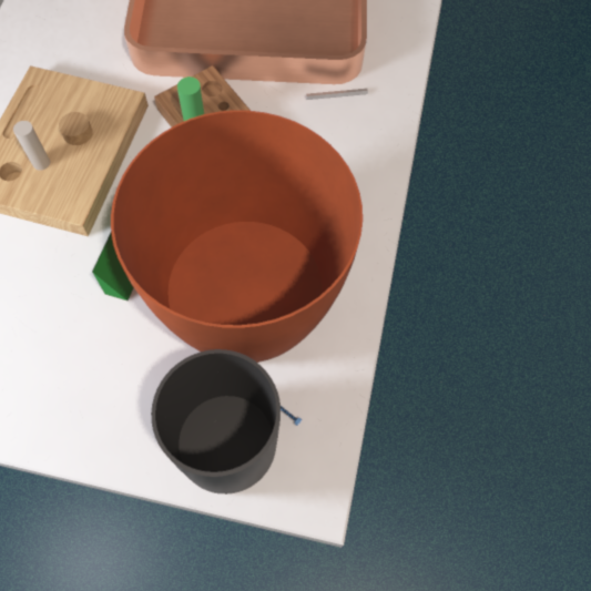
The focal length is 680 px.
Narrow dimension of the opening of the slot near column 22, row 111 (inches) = 0.6
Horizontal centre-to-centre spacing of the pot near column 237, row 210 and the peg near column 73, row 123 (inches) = 9.6
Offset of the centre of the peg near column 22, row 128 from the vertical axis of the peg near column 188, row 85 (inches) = 6.4
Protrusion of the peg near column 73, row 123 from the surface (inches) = 0.6
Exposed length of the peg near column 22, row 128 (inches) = 2.2
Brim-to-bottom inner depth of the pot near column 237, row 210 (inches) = 5.6
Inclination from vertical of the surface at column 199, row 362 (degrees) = 2
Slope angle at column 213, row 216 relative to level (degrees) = 76
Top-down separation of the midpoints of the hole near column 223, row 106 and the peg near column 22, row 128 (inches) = 7.7
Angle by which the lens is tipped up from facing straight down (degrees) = 24
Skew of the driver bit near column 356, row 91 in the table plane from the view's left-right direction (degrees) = 8
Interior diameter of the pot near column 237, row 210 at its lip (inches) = 7.5
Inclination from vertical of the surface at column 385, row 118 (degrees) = 90
